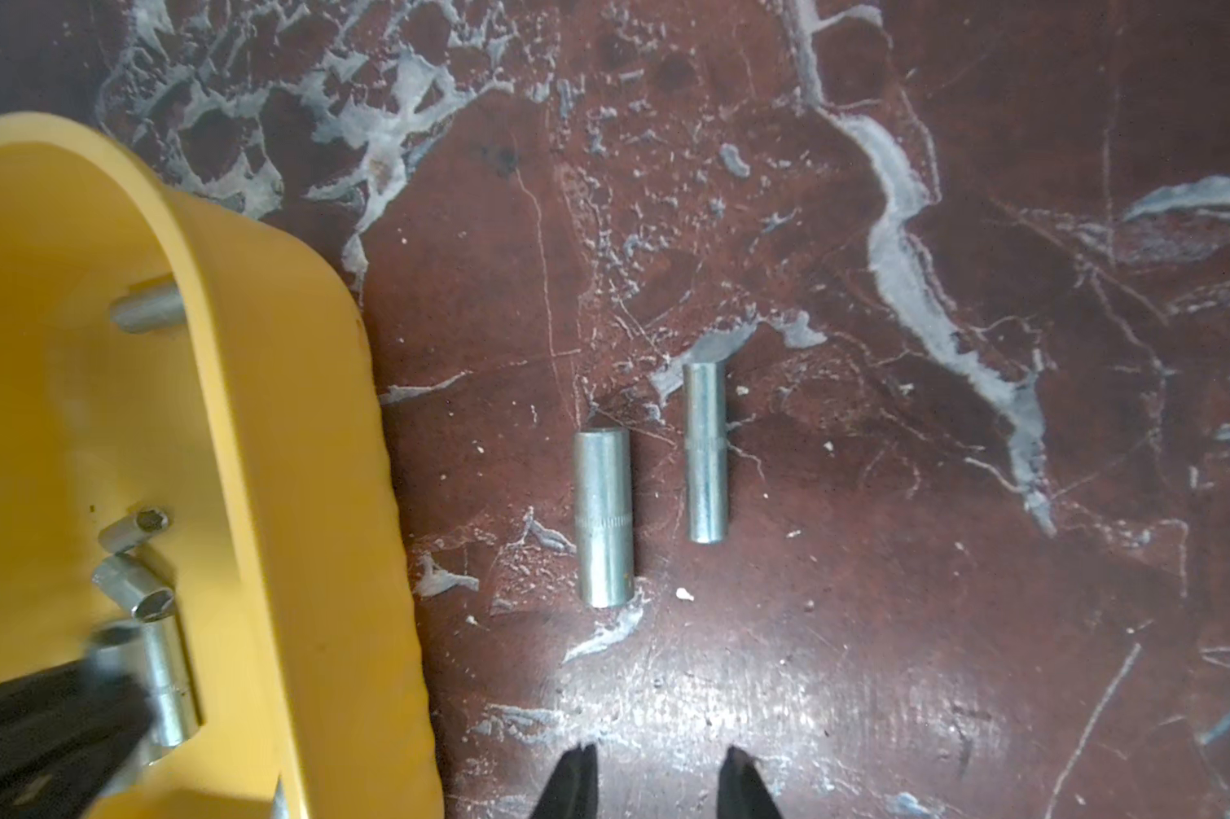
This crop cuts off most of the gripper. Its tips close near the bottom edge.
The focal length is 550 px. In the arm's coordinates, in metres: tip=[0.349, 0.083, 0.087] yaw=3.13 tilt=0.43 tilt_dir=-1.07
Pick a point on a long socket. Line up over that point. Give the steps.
Long socket: at (704, 375)
Where the gripper would land: (709, 617)
Offset right in the picture: about -0.001 m
Offset up in the picture: about 0.068 m
Picture right, in the arm's axes = (cos(yaw), sin(yaw)) = (cos(3.13), sin(3.13)) = (-1.000, 0.012)
Picture up, in the arm's axes = (-sin(yaw), cos(yaw)) = (-0.012, -1.000)
Move = offset right * picture right + offset up * picture up = -0.001 * (-1.000, 0.012) + 0.068 * (-0.012, -1.000) = (0.000, -0.068) m
Goal = tip + move = (0.349, 0.083) + (0.000, -0.068) = (0.349, 0.015) m
Length of the move = sqrt(0.000^2 + (-0.068)^2) = 0.068 m
Lined up to begin with (within 0.02 m)? 0.068 >= 0.02, so no
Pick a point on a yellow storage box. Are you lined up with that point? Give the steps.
Yellow storage box: at (58, 419)
Where the gripper would land: (709, 617)
Offset right in the picture: about -0.248 m
Offset up in the picture: about 0.055 m
Picture right, in the arm's axes = (cos(yaw), sin(yaw)) = (cos(3.13), sin(3.13)) = (-1.000, 0.012)
Picture up, in the arm's axes = (-sin(yaw), cos(yaw)) = (-0.012, -1.000)
Move = offset right * picture right + offset up * picture up = -0.248 * (-1.000, 0.012) + 0.055 * (-0.012, -1.000) = (0.247, -0.058) m
Goal = tip + move = (0.349, 0.083) + (0.247, -0.058) = (0.596, 0.025) m
Length of the move = sqrt(0.247^2 + (-0.058)^2) = 0.254 m
Lined up (within 0.02 m)? 0.254 >= 0.02, so no
